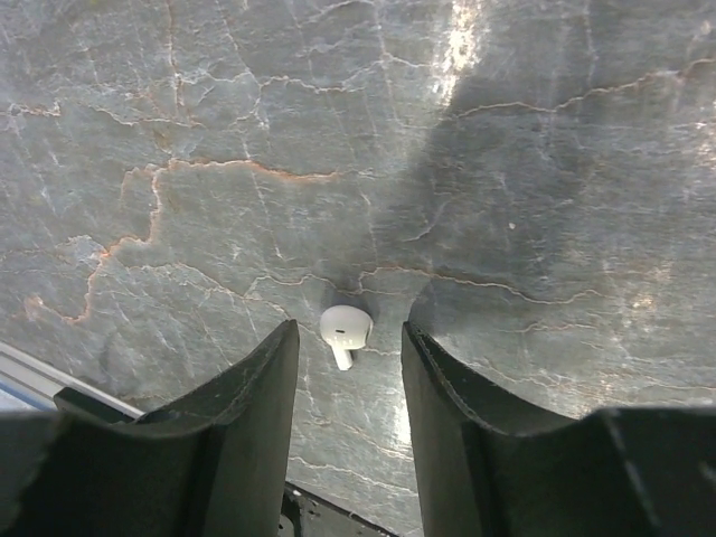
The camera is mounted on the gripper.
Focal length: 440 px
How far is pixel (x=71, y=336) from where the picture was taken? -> That's 27.0 cm.
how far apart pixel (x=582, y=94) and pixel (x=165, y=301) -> Around 18.7 cm.
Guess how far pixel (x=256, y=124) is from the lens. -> About 13.8 cm.
